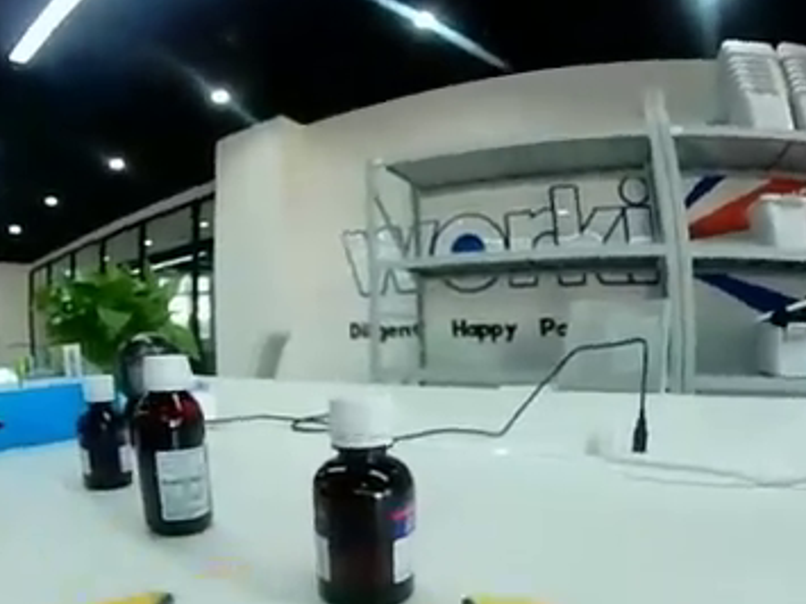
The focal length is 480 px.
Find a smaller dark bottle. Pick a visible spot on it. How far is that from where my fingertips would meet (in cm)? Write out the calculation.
Where the fingertips would meet: at (373, 566), depth ≈ 12.8 cm
Smaller dark bottle: at (362, 487), depth ≈ 20.0 cm
Forward = object depth - fingertip depth = 20.0 - 12.8 = 7.2 cm
Right of the fingertips ≈ 0.1 cm
Down from the fingertips ≈ -0.6 cm
Distance = sqrt(forward^2 + right^2 + down^2) = sqrt(7.2^2 + 0.1^2 + (-0.6)^2) = 7.2 cm
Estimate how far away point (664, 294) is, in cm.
205.9
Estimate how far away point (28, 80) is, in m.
2.42
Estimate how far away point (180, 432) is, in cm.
28.4
